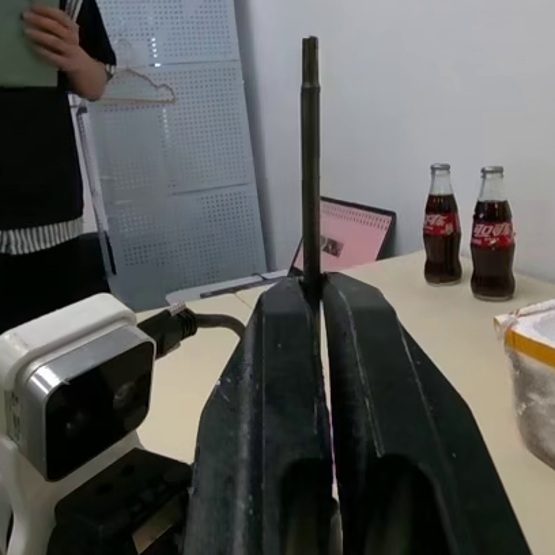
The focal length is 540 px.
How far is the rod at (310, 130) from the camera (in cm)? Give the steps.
Physical span ≈ 4.8 cm
Edge pixels: (310, 37), (310, 282)
Span in pixels = 282 - 37 = 245 px
Distance from the camera = focal length * physical span / span in pixels = 540 * 4.8 / 245 = 10.6 cm
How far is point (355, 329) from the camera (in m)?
0.07
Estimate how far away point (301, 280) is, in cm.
10.3
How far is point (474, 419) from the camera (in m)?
0.06
